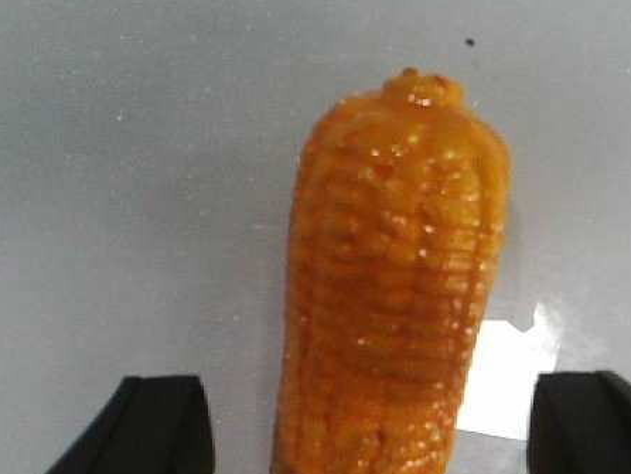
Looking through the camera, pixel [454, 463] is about 0.176 metres away.
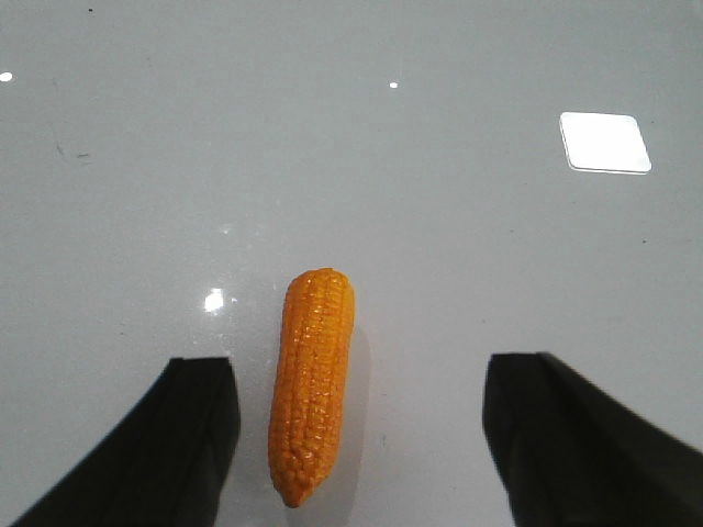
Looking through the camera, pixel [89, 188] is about 0.430 metres away.
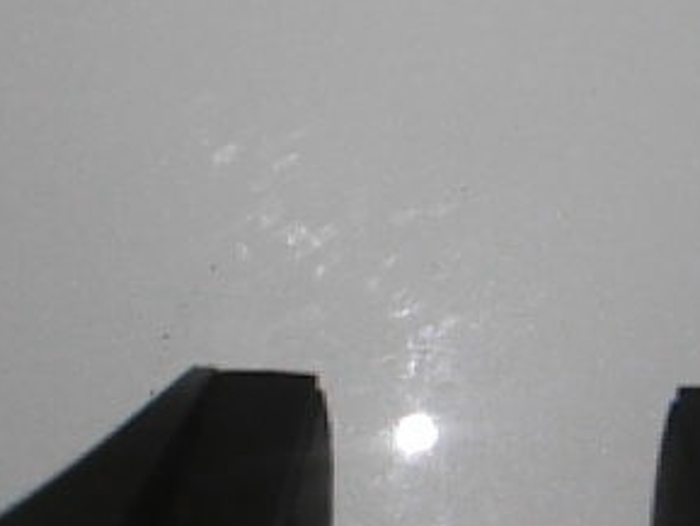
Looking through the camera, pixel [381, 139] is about 0.436 metres away.
